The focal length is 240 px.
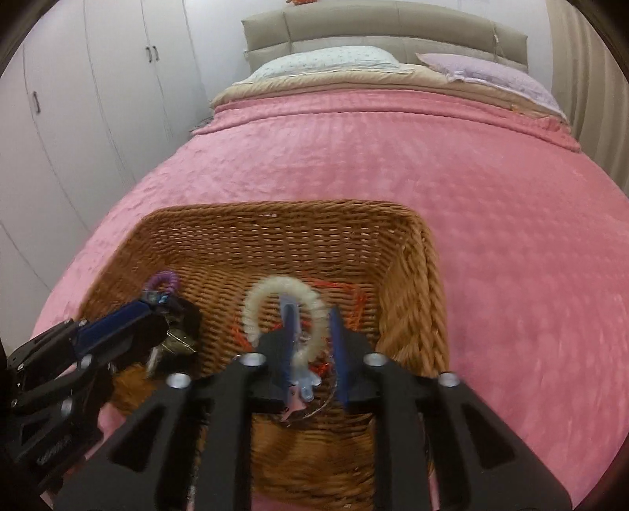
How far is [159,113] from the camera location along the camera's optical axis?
1.099 m

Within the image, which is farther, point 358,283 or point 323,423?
point 358,283

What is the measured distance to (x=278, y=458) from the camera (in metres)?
0.094

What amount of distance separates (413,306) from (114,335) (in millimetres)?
157

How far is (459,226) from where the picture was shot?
0.236 meters

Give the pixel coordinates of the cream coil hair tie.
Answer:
(283, 303)

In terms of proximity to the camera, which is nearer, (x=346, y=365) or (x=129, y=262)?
(x=346, y=365)

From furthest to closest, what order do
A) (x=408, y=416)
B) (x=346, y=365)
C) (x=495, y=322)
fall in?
(x=495, y=322) > (x=346, y=365) > (x=408, y=416)

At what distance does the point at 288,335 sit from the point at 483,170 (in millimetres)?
422

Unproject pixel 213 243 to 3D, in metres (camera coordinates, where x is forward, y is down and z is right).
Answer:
(0.222, -0.012, -0.097)

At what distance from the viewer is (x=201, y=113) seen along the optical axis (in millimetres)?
1495

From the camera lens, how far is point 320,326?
13.4 centimetres

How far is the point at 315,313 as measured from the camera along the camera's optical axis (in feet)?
0.443

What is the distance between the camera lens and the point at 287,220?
7.59 inches

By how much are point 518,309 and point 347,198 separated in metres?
0.233

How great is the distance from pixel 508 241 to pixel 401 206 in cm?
16.2

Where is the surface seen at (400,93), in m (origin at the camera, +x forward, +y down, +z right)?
(0.706, -0.599, 0.318)

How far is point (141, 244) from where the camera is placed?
0.218m
